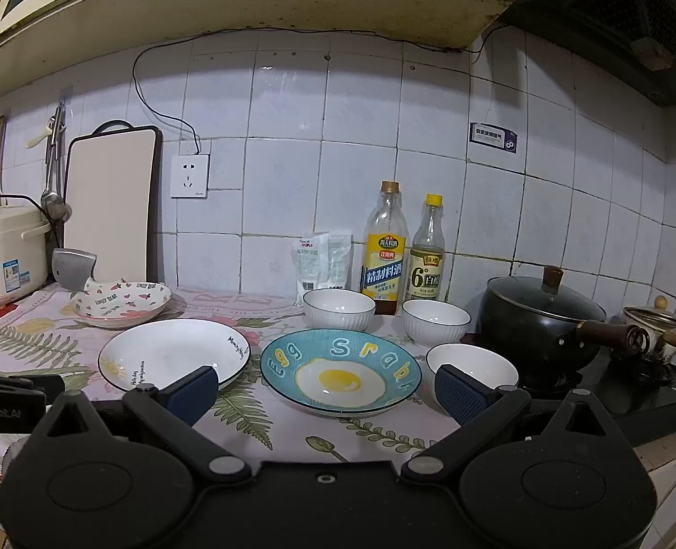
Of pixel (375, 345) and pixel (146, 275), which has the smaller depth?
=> pixel (375, 345)
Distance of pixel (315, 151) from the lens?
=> 0.646 metres
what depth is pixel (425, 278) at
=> 0.650 metres
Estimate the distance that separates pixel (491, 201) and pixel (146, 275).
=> 0.769 metres
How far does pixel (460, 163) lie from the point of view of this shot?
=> 0.655 metres
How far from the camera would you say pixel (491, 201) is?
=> 0.675 metres
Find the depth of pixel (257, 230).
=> 0.685 metres
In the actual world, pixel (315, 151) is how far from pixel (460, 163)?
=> 0.304 metres
